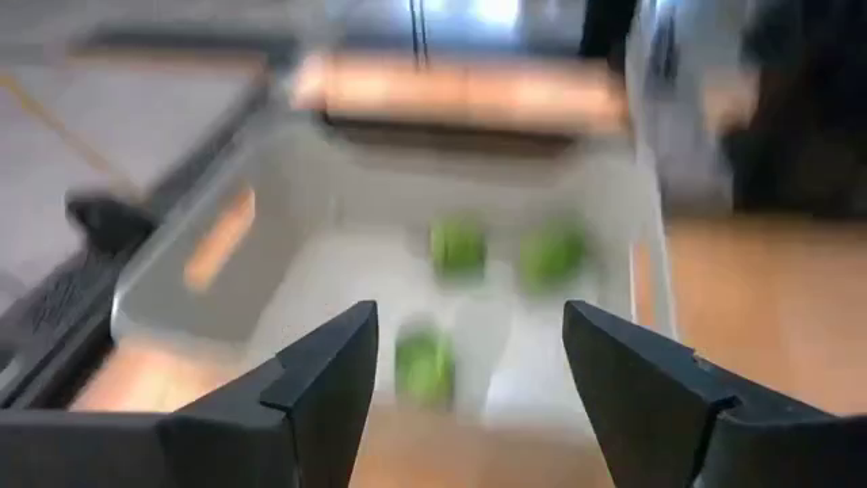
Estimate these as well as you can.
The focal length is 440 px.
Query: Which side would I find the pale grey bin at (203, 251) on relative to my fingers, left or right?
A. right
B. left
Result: B
